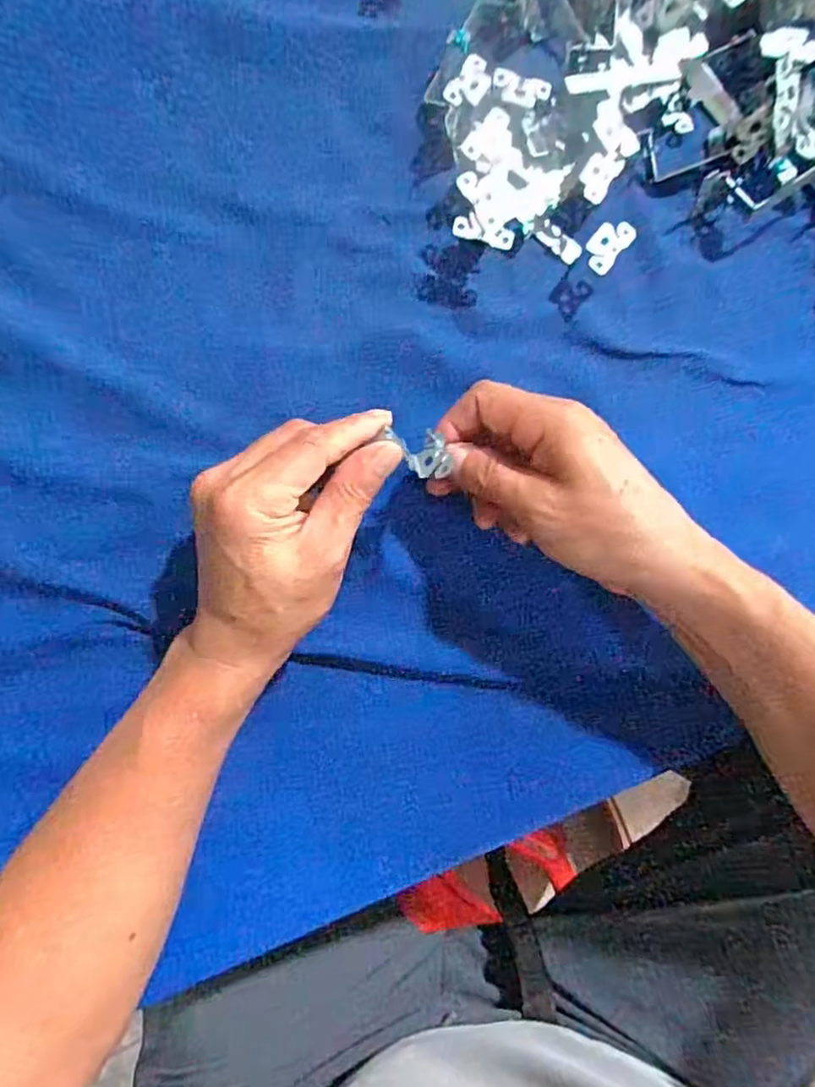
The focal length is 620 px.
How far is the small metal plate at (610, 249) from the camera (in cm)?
35.0
